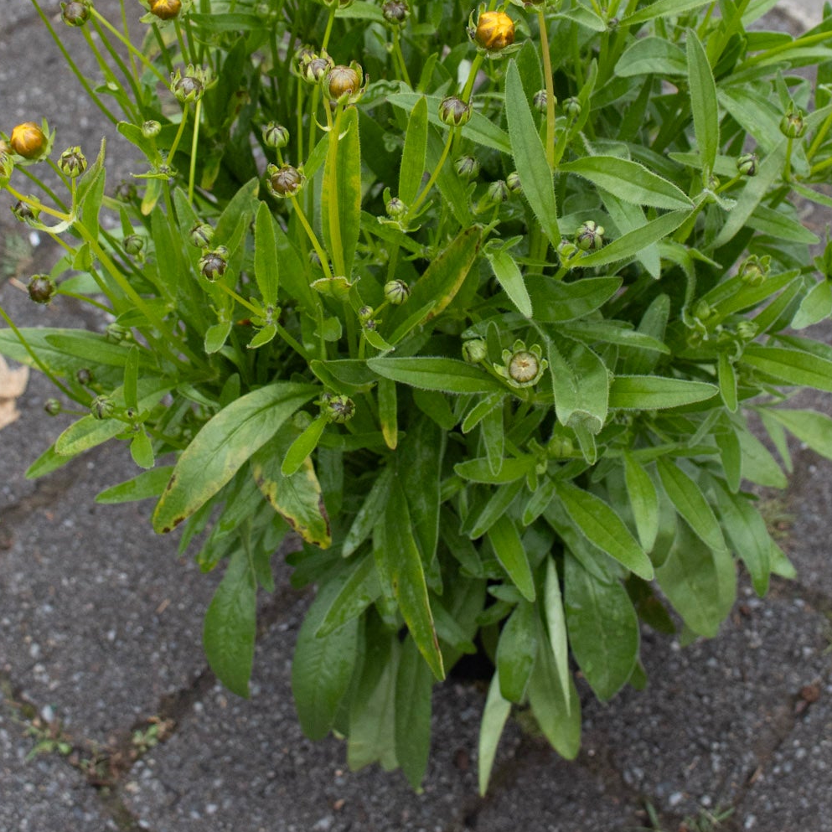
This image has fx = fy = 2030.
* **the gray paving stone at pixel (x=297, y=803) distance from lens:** 0.852 meters.
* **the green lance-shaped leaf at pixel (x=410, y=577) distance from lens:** 0.702 meters.
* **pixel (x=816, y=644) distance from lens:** 0.900 meters.
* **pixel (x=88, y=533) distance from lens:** 0.943 meters.
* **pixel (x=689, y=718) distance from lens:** 0.877 meters.
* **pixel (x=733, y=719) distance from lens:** 0.877 meters.
